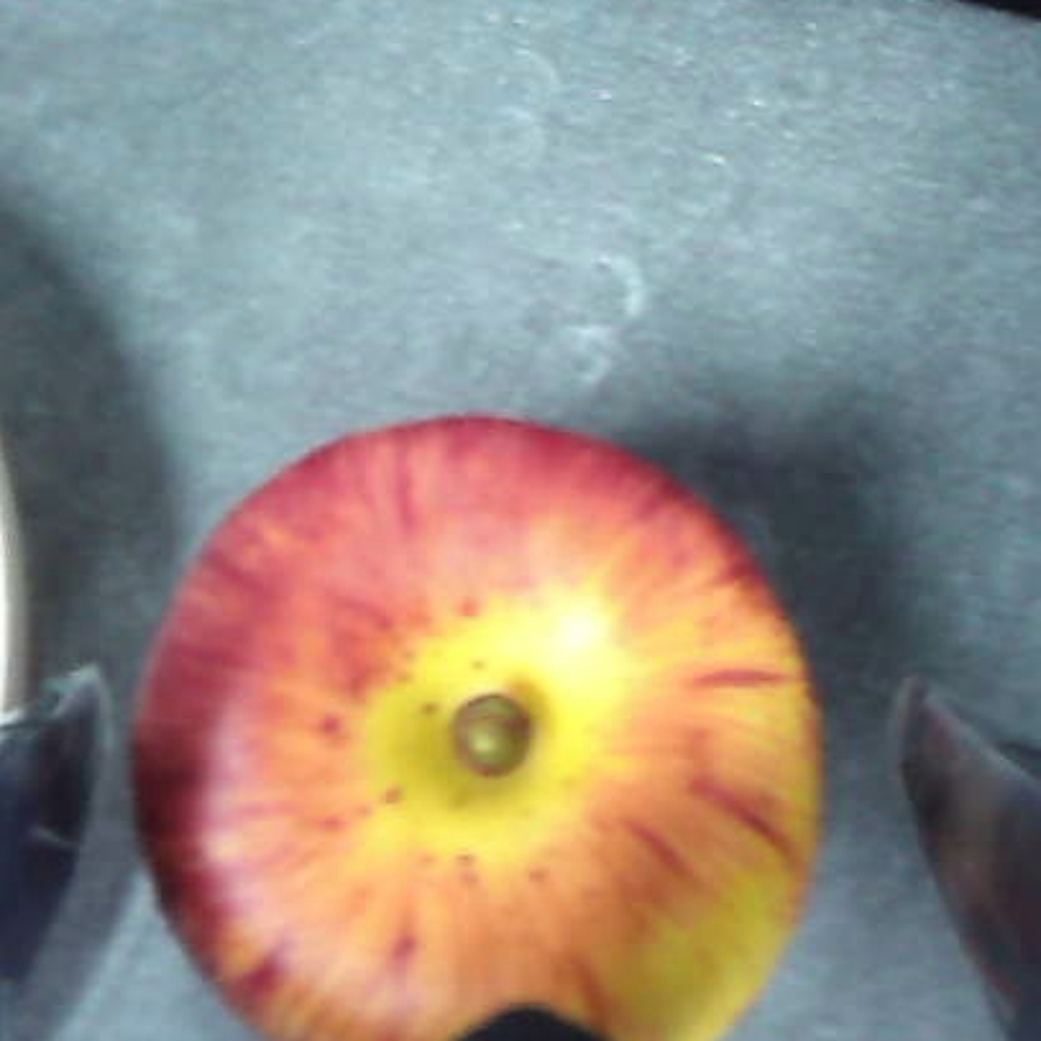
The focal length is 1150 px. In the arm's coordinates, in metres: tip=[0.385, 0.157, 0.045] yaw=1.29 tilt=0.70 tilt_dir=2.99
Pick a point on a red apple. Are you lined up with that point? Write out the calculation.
Red apple: at (477, 753)
Where the gripper would land if lowered straight down: (508, 712)
Offset right in the image ≈ 0.000 m
Offset up in the image ≈ -0.007 m
Image right, in the arm's axes = (cos(yaw), sin(yaw)) = (cos(1.29), sin(1.29)) = (0.277, 0.961)
Image up, in the arm's axes = (-sin(yaw), cos(yaw)) = (-0.961, 0.277)
Move = offset right · image right + offset up · image up = 0.000 · (0.277, 0.961) + (-0.007) · (-0.961, 0.277) = (0.007, -0.002) m
Goal = tip + move = (0.385, 0.157) + (0.007, -0.002) = (0.392, 0.155) m
Distance to move = √(0.007² + (-0.002)²) = 0.007 m
Lined up (within 0.02 m)? 0.007 < 0.02, so yes
